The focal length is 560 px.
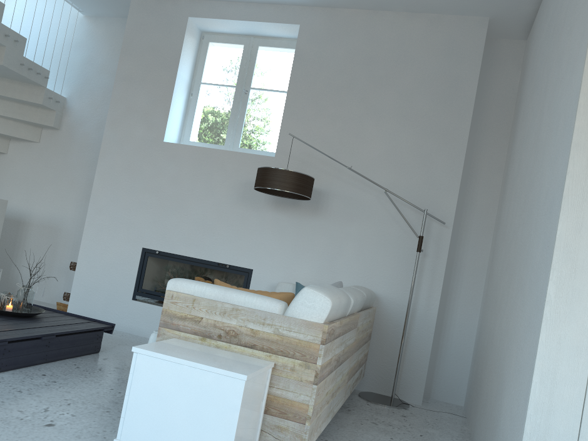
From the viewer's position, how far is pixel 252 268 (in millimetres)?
4909

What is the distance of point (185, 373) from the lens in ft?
7.08

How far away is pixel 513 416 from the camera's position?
2.38 m

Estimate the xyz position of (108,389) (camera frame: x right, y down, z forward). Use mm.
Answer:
(-1095, 1001, 3241)

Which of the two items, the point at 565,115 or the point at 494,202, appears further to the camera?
the point at 494,202

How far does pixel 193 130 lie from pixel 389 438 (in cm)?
351

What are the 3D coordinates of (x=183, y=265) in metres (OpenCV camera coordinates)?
(-1.02, 0.41, 5.09)

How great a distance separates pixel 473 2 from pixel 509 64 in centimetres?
76

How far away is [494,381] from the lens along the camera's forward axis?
10.4 feet

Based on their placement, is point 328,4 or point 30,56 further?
point 30,56

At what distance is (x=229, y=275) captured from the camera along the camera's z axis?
4973mm

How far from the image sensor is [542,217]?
101 inches

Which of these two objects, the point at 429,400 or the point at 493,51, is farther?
the point at 493,51

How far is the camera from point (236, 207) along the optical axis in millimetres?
5011

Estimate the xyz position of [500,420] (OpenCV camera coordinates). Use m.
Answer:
(1.01, 0.97, 2.71)

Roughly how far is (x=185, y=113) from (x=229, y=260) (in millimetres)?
1647

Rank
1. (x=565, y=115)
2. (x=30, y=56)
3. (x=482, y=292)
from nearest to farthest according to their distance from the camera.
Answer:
1. (x=565, y=115)
2. (x=482, y=292)
3. (x=30, y=56)

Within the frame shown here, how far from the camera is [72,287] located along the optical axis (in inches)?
210

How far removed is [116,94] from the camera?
5.45 meters

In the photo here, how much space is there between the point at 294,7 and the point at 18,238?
12.8 ft

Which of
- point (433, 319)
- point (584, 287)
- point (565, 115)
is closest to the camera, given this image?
point (584, 287)

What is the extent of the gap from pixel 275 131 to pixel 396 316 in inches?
82.1

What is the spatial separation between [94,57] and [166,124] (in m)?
1.63
